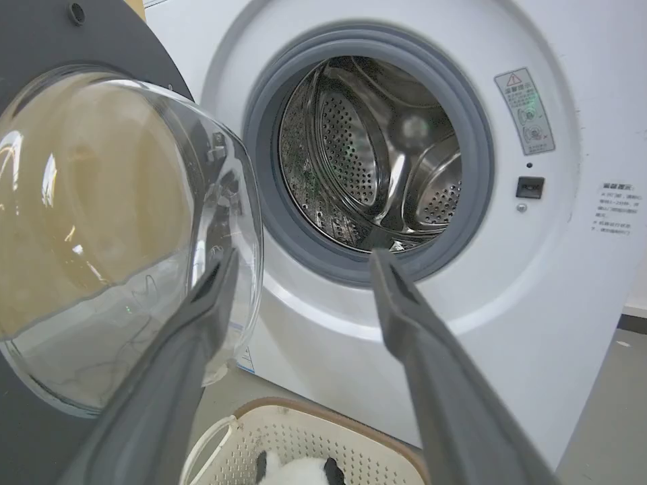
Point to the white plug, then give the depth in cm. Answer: This photo doesn't show any white plug.
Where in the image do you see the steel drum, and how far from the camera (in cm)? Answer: (379, 155), 79.1 centimetres
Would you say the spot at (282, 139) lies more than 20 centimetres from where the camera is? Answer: Yes.
